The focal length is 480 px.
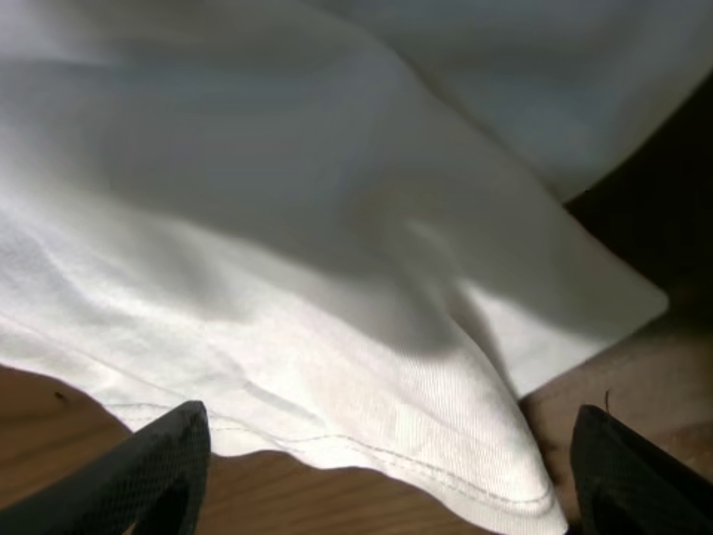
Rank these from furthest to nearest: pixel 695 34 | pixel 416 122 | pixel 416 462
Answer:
pixel 416 462, pixel 416 122, pixel 695 34

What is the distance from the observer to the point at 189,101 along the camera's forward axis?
9.2 cm

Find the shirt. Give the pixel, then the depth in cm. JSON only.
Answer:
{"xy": [367, 299], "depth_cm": 9.9}

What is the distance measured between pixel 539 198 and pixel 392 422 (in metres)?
0.07

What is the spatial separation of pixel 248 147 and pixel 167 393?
8.7cm

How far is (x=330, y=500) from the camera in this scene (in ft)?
0.55

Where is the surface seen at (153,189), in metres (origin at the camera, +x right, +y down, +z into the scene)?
(-0.041, -0.016, 0.100)

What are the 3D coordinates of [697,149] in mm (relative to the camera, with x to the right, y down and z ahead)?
(53, -18, 70)

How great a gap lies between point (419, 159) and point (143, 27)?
5.4 cm

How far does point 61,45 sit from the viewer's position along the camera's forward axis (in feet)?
0.30

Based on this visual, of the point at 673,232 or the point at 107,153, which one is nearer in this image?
the point at 673,232

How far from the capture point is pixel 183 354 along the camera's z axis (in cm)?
12.7

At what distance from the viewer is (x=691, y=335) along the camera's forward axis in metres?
0.09

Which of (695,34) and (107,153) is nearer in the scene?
(695,34)

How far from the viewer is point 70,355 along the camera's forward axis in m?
0.14

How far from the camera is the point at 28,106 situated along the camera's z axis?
0.10m

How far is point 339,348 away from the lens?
0.356 ft

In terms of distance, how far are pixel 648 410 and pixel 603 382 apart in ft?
0.04
